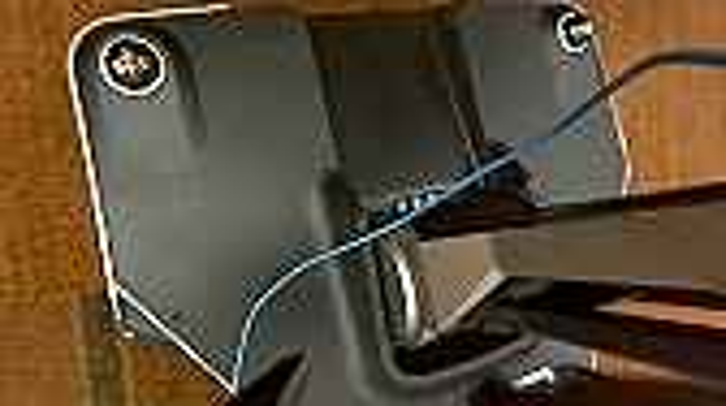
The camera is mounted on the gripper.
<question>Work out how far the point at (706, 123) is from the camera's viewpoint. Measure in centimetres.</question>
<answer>108.0cm.</answer>
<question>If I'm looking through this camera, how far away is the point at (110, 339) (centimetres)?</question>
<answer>60.4cm.</answer>
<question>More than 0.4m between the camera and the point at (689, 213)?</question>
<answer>No.</answer>
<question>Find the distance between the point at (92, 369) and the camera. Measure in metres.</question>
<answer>0.594m.</answer>
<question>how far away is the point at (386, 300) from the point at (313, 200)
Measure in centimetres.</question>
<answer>12.1cm.</answer>
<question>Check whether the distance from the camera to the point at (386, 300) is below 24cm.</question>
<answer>No.</answer>
